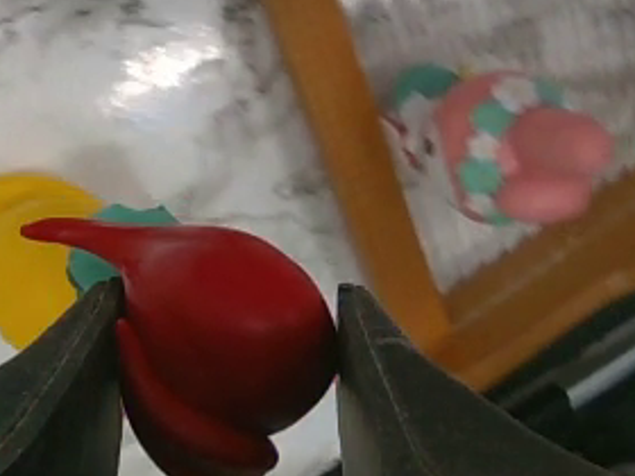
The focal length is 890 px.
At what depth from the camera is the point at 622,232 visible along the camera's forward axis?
1.081 ft

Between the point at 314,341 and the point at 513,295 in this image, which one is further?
the point at 513,295

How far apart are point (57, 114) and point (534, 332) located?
17.1 cm

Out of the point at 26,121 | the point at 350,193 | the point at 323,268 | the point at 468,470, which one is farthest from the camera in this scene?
the point at 323,268

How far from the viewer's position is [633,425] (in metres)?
0.415

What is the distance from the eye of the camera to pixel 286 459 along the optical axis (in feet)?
1.077

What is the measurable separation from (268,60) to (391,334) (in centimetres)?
16.6

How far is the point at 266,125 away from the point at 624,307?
0.221 meters

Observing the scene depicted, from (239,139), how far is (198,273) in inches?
5.87

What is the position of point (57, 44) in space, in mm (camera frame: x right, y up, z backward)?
(-71, 53, -237)

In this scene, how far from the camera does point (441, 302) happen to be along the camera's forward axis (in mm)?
328

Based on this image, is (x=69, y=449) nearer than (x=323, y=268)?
Yes

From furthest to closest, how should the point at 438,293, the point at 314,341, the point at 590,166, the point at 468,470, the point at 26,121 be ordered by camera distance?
the point at 438,293 → the point at 26,121 → the point at 590,166 → the point at 314,341 → the point at 468,470

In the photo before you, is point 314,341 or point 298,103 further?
point 298,103

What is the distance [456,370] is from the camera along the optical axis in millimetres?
299

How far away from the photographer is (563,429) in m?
0.397

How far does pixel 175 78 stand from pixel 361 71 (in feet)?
0.178

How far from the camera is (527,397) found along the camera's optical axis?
39.8 cm

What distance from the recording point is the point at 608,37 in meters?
0.331

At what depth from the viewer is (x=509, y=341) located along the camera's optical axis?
0.995ft

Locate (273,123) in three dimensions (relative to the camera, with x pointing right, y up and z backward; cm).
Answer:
(-1.4, 3.6, -27.7)

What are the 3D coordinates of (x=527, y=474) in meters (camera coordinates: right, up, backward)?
(0.017, -0.019, -0.074)

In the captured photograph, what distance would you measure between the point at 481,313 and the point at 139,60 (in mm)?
149
